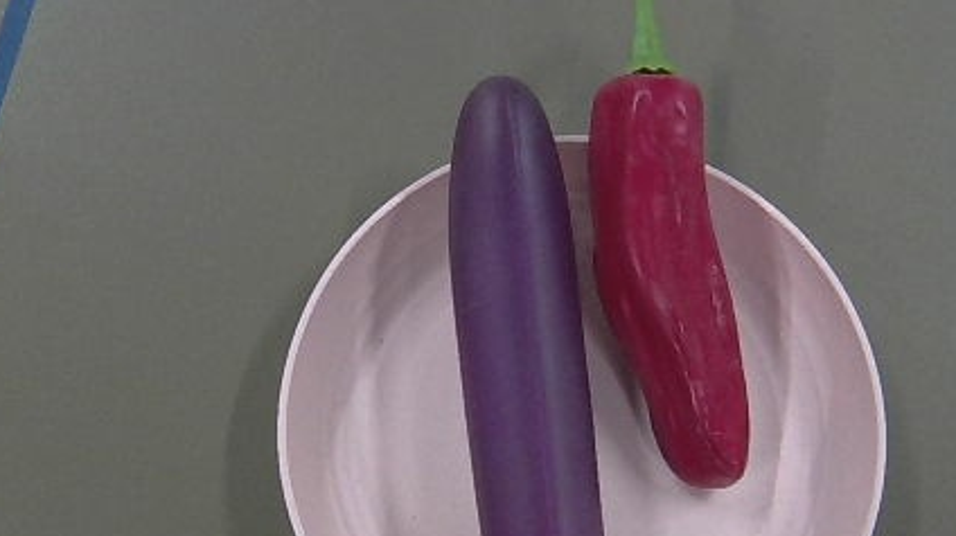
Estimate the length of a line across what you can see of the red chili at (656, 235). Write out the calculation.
Physical span ≈ 13.9 cm
Edges: (630, 65), (694, 484)
Span in the image = √((694 − 630)² + (484 − 65)²) = 424 px
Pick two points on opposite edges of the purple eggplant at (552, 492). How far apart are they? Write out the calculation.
Physical span ≈ 3.7 cm
Edges: (480, 501), (598, 487)
Span in the image = √((598 − 480)² + (501 − 487)²) = 119 px
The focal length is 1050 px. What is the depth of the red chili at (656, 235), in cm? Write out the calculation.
Depth = focal length × physical span / span in the image = 1050 × 13.9 / 424 = 34.4 cm
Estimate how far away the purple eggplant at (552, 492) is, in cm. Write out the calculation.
Depth = focal length × physical span / span in the image = 1050 × 3.7 / 119 = 32.6 cm
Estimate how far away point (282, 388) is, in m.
0.352
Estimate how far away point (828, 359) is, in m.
0.360
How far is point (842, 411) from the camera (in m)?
0.358
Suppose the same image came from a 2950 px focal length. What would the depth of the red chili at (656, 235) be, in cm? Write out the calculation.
Depth = focal length × physical span / span in the image = 2950 × 13.9 / 424 = 96.7 cm
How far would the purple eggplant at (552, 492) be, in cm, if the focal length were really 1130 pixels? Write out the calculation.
Depth = focal length × physical span / span in the image = 1130 × 3.7 / 119 = 35.1 cm
